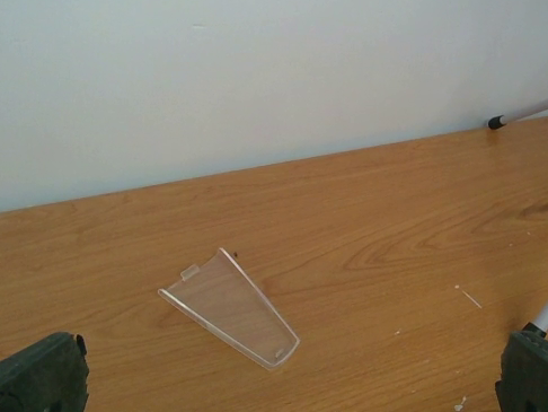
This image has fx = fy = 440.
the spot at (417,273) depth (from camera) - 46.7 cm
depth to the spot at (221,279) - 45.5 cm
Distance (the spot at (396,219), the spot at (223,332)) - 24.8 cm
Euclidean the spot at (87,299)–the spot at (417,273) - 33.8 cm
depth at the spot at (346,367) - 38.7 cm
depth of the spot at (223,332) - 41.0 cm
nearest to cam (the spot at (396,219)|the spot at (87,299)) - the spot at (87,299)
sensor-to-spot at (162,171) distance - 57.2 cm
